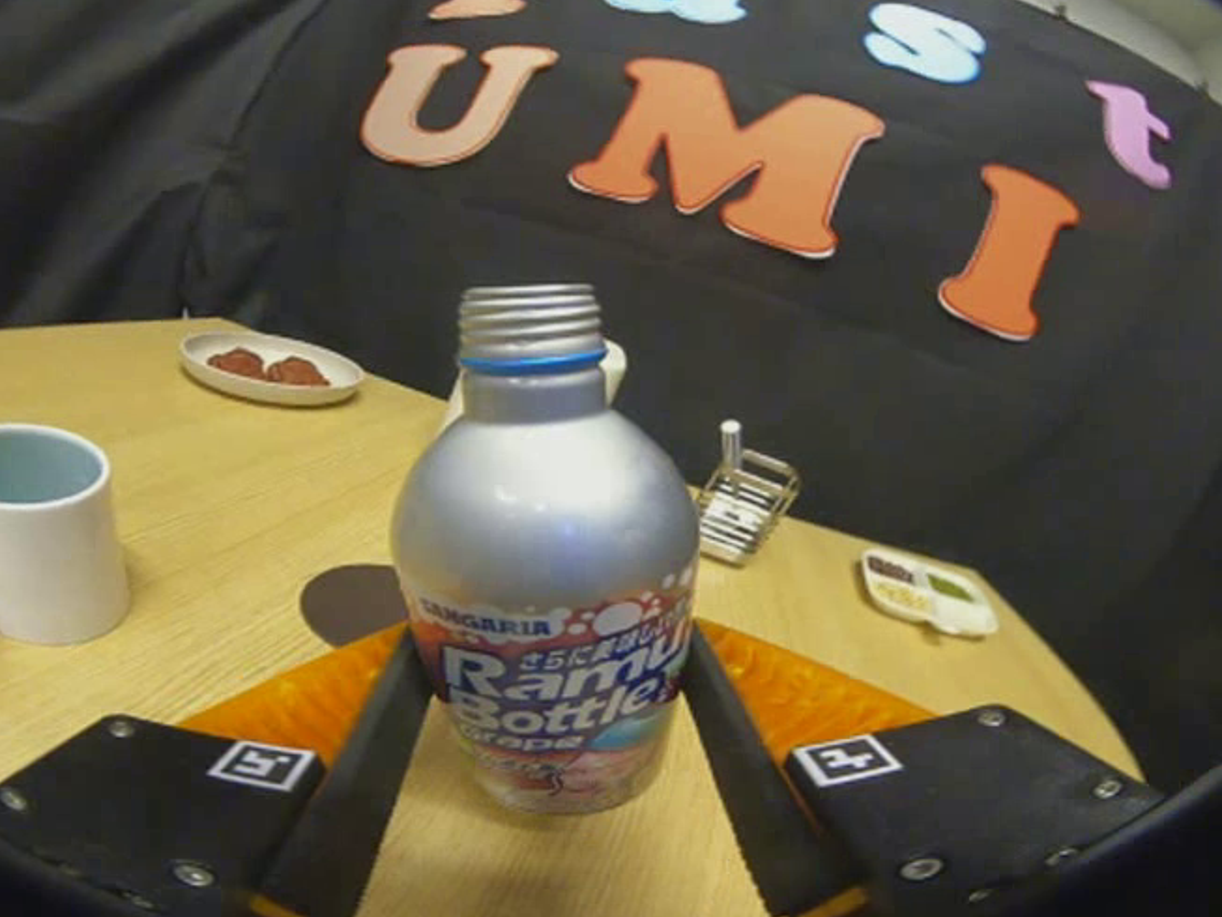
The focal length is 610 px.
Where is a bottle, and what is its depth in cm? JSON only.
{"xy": [545, 543], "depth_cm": 10.1}
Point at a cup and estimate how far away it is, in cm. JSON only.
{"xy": [25, 532], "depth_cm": 14.1}
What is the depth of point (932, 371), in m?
0.669
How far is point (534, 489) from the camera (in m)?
0.104
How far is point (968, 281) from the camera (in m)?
0.626
